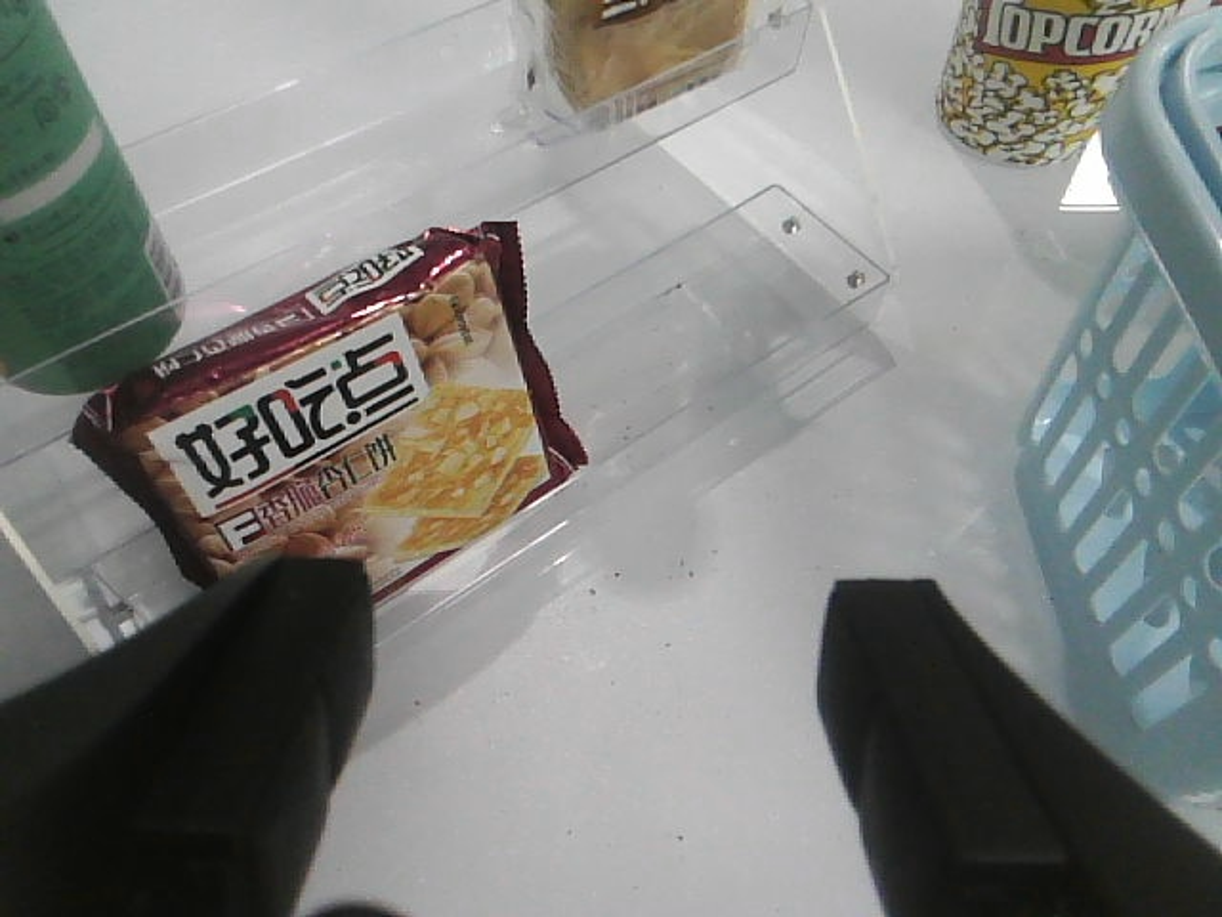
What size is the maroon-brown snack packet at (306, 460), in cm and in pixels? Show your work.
Actual size ≈ 13.6 cm
Opposite edges: (163, 531), (536, 348)
Size in the image = √((536 - 163)² + (531 - 348)²) = 415 px
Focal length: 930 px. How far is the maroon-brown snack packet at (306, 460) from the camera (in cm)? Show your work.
Depth = focal length · actual size / size in the image = 930 · 13.6 / 415 = 30.5 cm
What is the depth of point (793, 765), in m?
0.342
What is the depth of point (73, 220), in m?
0.255
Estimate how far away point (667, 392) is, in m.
0.434
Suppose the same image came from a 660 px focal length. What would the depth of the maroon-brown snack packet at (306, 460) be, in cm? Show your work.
Depth = focal length · actual size / size in the image = 660 · 13.6 / 415 = 21.6 cm
